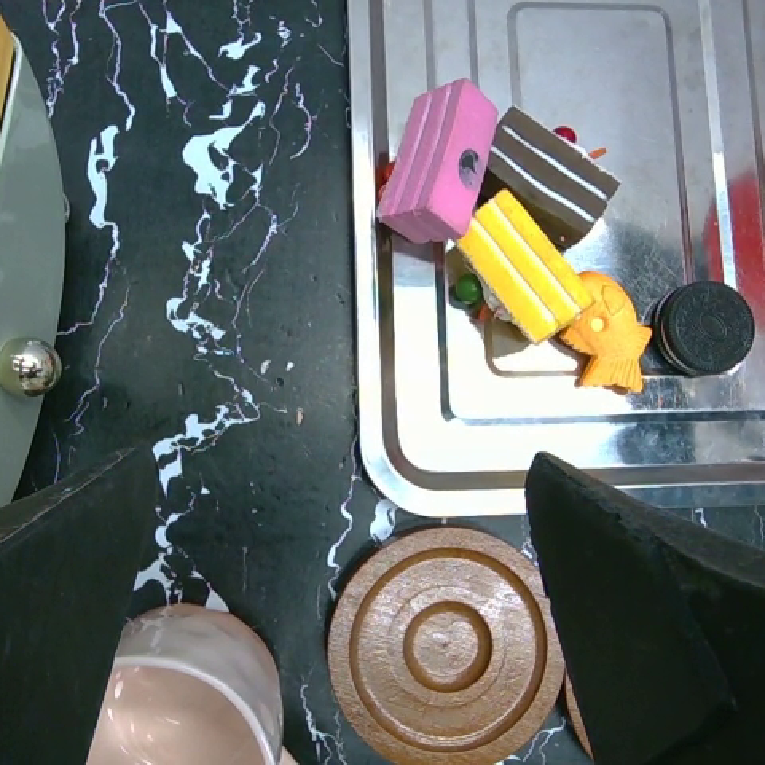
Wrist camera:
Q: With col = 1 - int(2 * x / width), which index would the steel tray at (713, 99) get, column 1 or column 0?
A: Column 0.
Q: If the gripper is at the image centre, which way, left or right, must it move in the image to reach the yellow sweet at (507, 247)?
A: Right.
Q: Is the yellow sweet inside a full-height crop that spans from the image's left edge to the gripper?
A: No.
